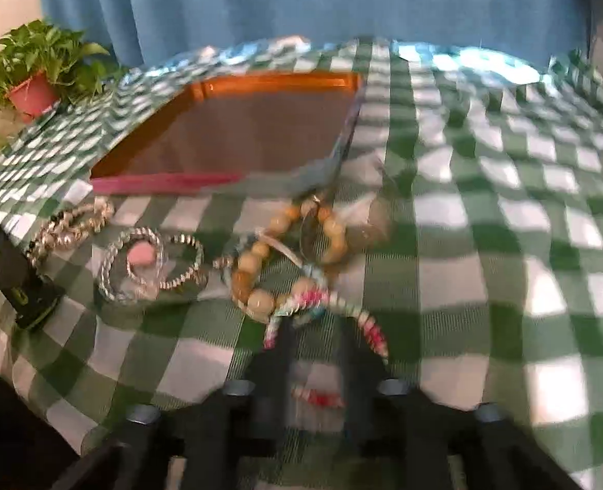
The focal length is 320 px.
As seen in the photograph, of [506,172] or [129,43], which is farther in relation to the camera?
[129,43]

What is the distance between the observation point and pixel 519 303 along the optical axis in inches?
4.97

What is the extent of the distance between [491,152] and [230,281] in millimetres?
228

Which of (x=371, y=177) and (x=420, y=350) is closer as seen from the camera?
(x=420, y=350)

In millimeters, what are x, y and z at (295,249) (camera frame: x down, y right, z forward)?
(3, -3, 174)

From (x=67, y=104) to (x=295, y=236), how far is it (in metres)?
0.81

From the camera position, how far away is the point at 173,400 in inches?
4.90

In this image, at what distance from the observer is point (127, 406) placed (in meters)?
0.12

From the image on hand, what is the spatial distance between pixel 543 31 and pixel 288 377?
583mm

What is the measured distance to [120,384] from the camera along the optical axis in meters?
0.13

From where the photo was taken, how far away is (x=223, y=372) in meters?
0.13

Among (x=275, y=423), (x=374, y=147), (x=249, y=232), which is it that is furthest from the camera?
(x=374, y=147)

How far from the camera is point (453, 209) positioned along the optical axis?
0.18 m

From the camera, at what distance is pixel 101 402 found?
0.403 feet

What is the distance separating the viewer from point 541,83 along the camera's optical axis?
343 millimetres

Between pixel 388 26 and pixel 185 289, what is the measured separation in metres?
0.52

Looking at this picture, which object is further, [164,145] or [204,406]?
[164,145]

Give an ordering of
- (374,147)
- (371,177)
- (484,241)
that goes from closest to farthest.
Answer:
(484,241) → (371,177) → (374,147)

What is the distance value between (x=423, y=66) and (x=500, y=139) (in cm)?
23.5

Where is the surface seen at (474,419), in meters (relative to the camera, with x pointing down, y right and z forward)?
(0.043, 0.042, 0.061)

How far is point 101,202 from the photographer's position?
25.0cm

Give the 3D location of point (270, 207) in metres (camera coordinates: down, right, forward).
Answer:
(-0.024, -0.020, 0.204)

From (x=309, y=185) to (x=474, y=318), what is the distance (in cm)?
13.0
